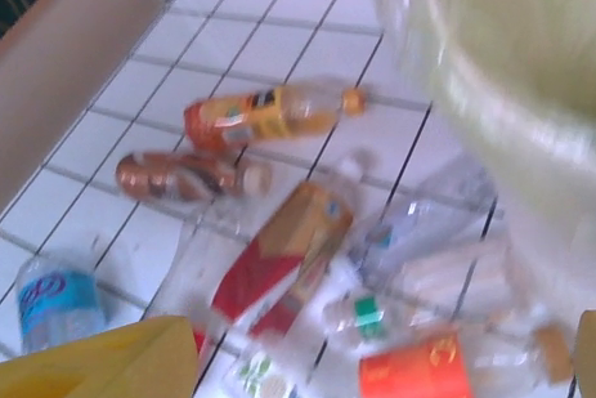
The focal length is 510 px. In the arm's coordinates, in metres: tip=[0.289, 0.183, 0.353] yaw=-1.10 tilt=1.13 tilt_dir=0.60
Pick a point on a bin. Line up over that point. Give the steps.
Bin: pixel (579, 31)
Where the gripper would land: below the image
Offset right in the image ≈ 0.102 m
Offset up in the image ≈ 0.262 m
Image right, in the arm's axes = (cos(yaw), sin(yaw)) = (cos(-1.10), sin(-1.10)) = (0.454, -0.891)
Image up, in the arm's axes = (-sin(yaw), cos(yaw)) = (0.891, 0.454)
Move = offset right × image right + offset up × image up = 0.102 × (0.454, -0.891) + 0.262 × (0.891, 0.454) = (0.280, 0.028) m
Goal = tip + move = (0.289, 0.183) + (0.280, 0.028) = (0.569, 0.211) m
Distance to move = √(0.280² + 0.028²) = 0.281 m
Lined up before moving (within 0.02 m)? 0.281 ≥ 0.02, so no
